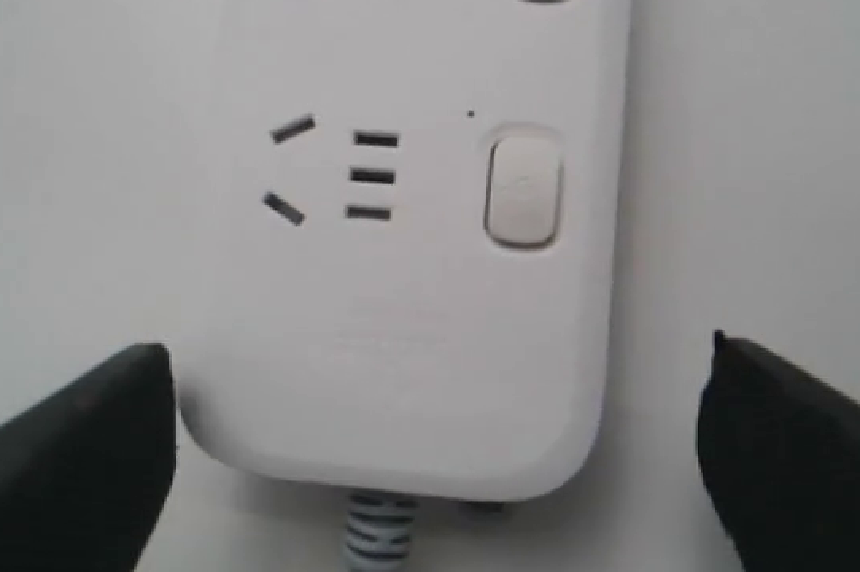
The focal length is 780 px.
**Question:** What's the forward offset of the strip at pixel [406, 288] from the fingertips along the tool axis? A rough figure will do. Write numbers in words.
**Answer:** Thirteen millimetres

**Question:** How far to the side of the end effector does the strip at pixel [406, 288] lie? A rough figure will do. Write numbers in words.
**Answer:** Left six millimetres

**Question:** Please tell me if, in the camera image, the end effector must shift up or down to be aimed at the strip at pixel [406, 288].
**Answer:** Up

